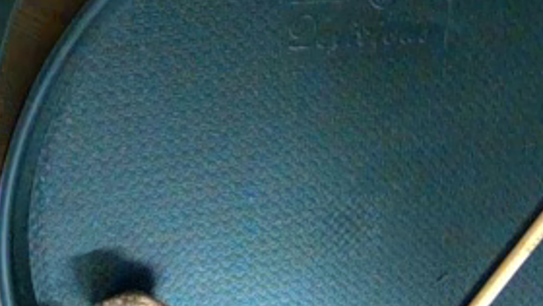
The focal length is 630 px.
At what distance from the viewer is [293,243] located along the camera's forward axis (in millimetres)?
341

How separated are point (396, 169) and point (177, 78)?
5.07 inches

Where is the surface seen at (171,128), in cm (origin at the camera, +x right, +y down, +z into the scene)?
(-4.8, -1.2, 29.8)

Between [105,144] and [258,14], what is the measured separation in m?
0.093

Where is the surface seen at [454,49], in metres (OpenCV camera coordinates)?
(0.088, -0.051, 0.340)

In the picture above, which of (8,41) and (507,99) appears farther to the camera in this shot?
(507,99)

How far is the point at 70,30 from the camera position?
0.842 ft

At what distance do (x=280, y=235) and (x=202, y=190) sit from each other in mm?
51

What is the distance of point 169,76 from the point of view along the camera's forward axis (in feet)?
0.951

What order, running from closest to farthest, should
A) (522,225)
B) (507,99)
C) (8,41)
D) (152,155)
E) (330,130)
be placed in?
(8,41), (152,155), (330,130), (507,99), (522,225)

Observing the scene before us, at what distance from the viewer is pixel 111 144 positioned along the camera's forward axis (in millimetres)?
289

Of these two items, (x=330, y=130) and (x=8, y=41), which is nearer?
(x=8, y=41)

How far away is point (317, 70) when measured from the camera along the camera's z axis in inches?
12.45

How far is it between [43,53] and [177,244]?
0.116 m

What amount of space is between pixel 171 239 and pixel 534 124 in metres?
0.203

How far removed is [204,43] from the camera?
0.292 m

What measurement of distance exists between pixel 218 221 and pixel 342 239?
71 millimetres

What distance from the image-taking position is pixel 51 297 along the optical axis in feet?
0.985

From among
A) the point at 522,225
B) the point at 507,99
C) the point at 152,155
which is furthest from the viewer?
the point at 522,225

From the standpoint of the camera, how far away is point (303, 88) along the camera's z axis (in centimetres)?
31.6

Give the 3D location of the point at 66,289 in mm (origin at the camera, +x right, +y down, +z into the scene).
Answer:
(-102, 69, 302)

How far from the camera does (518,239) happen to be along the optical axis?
39.1cm

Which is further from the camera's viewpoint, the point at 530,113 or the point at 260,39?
the point at 530,113
